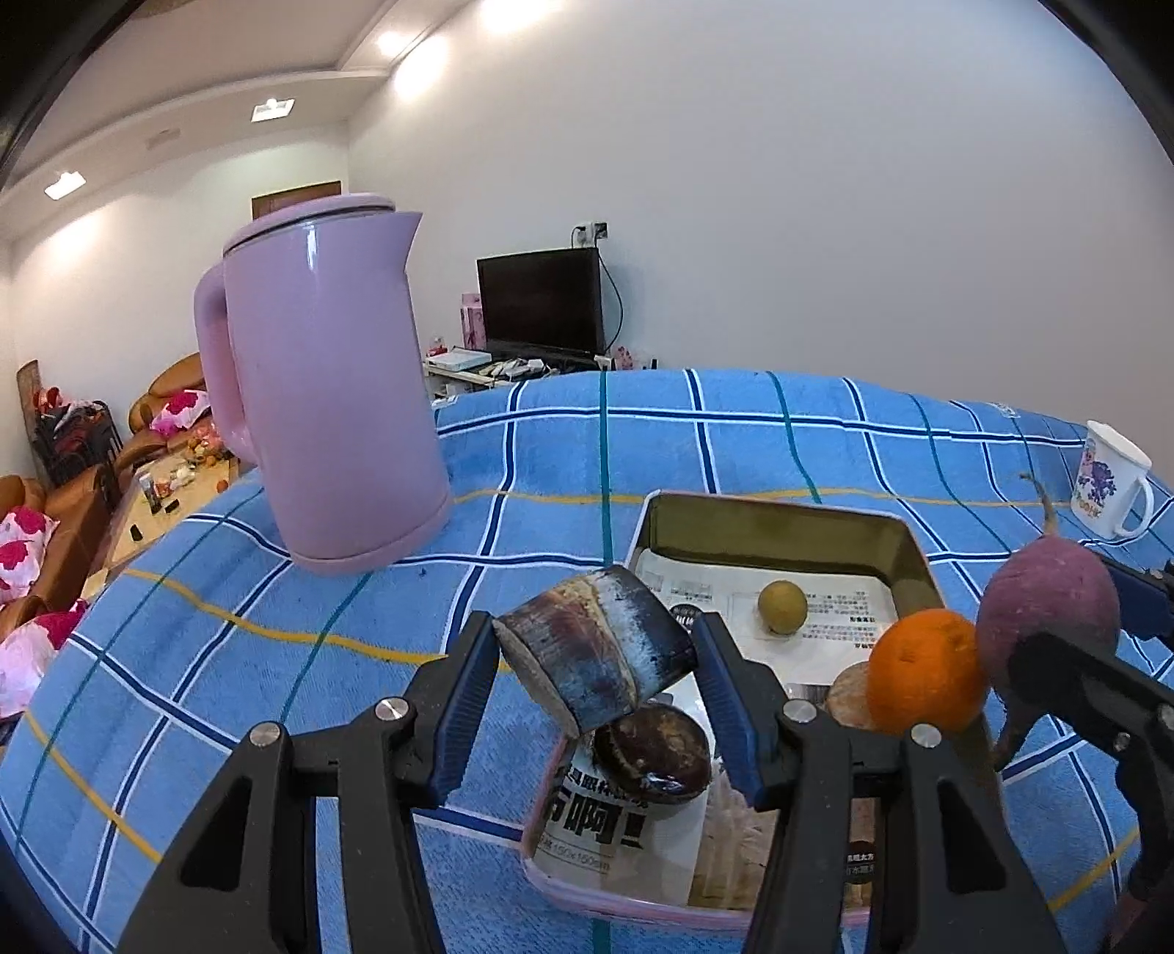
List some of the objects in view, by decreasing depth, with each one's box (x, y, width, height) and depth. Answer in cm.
1. black television: [478, 247, 128, 110], 182.1 cm
2. small green fruit: [757, 580, 51, 55], 19.9 cm
3. pink electric kettle: [194, 194, 257, 379], 19.8 cm
4. dark brown round object: [826, 661, 49, 69], 13.3 cm
5. dark brown round object: [593, 702, 118, 103], 12.8 cm
6. orange fruit: [867, 609, 122, 126], 10.1 cm

